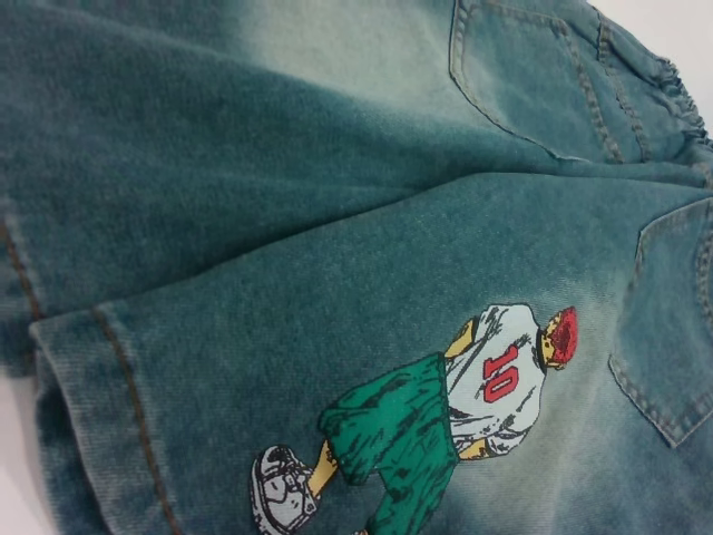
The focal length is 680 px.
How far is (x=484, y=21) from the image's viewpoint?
0.361 m

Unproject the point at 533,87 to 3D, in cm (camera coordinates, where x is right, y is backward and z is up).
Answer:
(9.9, -37.1, 10.0)

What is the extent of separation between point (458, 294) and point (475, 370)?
2.8 centimetres

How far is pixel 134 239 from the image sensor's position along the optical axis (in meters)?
0.200

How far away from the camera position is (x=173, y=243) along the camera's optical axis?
207 mm

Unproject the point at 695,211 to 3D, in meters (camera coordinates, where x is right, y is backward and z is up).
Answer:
(0.186, -0.371, 0.032)

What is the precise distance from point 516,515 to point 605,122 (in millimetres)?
253

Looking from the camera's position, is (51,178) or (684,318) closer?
(51,178)

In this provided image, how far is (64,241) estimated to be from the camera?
0.615ft

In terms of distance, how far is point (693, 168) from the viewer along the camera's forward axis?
0.403 metres

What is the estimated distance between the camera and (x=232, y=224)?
221 mm

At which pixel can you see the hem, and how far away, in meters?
(113, 414), 0.173 meters

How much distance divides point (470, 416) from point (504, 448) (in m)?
0.023

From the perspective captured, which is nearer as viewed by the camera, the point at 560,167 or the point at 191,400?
the point at 191,400

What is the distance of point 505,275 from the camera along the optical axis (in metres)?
0.266

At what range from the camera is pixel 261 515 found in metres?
0.192

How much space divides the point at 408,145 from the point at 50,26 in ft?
0.452

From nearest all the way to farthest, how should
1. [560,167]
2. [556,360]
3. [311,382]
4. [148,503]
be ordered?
[148,503] → [311,382] → [556,360] → [560,167]
